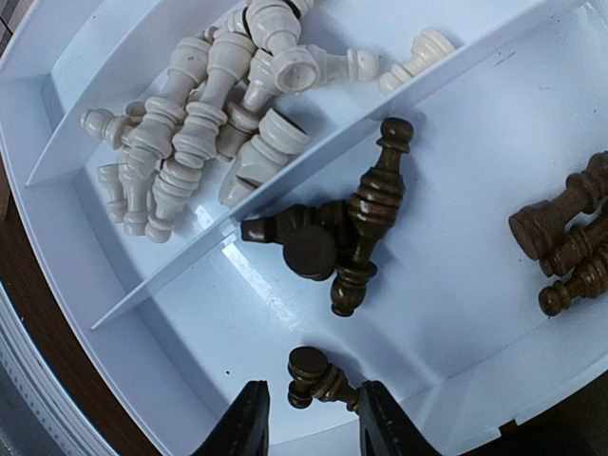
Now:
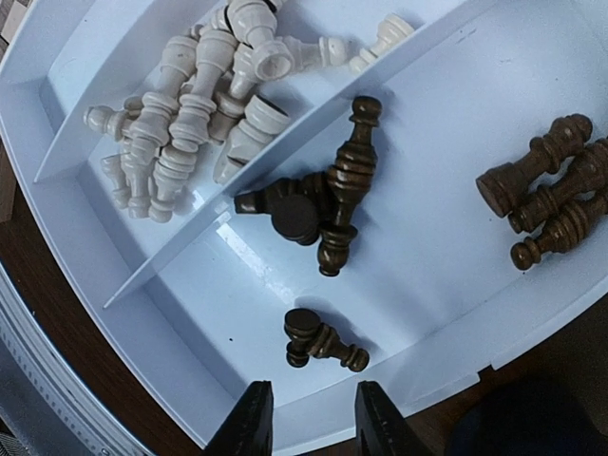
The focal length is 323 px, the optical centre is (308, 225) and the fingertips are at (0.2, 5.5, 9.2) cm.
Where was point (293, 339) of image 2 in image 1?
[296, 380]
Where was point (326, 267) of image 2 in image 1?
[339, 306]
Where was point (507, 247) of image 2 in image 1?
[535, 291]
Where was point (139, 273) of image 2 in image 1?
[132, 295]
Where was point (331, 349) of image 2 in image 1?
[337, 392]
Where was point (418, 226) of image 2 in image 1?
[442, 265]
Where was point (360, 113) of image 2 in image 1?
[390, 137]
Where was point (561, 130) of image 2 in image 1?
[601, 166]
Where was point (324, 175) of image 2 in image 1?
[345, 204]
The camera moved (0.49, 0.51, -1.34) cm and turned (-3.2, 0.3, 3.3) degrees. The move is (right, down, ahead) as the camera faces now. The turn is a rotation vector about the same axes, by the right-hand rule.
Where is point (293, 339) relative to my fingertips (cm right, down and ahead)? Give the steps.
Match in image 1: (296, 380)
Lens distortion: too large to triangulate
Depth by eye: about 13.1 cm
Right of the camera: about -0.7 cm
Down from the camera: about 4.8 cm
Offset = (right, down, depth) - fingertips = (-0.7, 4.8, 13.1) - (0.2, 5.5, 9.2) = (-0.9, -0.7, 3.9) cm
Would the fingertips close on that exact spot? no
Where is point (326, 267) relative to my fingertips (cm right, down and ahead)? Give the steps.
Match in image 1: (339, 306)
Lens distortion: too large to triangulate
Depth by eye: about 12.3 cm
Right of the camera = (x - centre x) * depth / focal length = (326 - 308) * 12.3 / 323 = 0.7 cm
Down from the camera = (y - centre y) * depth / focal length = (267 - 225) * 12.3 / 323 = 1.6 cm
Offset = (right, down, depth) - fingertips = (0.7, 1.6, 12.3) - (0.2, 5.5, 9.2) = (0.5, -3.9, 3.1) cm
Would the fingertips close on that exact spot? no
